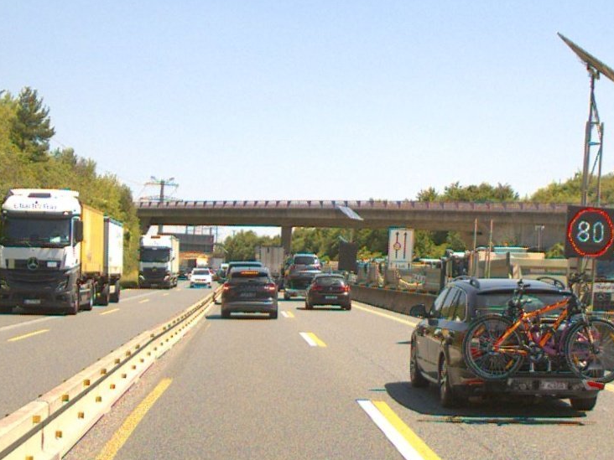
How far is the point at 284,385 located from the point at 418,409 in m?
3.31

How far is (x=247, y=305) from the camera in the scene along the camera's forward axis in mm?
42588

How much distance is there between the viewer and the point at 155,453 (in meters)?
11.1

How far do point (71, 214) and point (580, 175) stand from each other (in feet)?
64.8

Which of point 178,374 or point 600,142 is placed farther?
point 600,142

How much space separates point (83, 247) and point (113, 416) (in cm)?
3304

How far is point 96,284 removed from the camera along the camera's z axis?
50.6 m

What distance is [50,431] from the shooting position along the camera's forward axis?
10262 millimetres

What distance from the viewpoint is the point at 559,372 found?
45.4 ft

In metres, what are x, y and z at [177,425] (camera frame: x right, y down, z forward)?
(-1.30, 1.86, 13.50)

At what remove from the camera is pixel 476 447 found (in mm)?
11832

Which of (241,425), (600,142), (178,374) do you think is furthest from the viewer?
(600,142)

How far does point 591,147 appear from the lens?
31056 millimetres

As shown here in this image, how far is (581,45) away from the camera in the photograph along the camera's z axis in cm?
2972

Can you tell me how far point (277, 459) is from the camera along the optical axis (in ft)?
35.6

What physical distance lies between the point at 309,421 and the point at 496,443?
7.99 ft

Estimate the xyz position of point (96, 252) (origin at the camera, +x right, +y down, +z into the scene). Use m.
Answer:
(-7.81, 0.79, 50.29)

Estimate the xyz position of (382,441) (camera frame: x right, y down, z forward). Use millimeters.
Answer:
(689, 1836, 12281)

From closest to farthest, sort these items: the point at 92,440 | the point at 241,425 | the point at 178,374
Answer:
the point at 92,440
the point at 241,425
the point at 178,374

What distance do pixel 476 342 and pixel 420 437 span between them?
1425 millimetres

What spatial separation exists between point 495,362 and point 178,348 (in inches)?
500
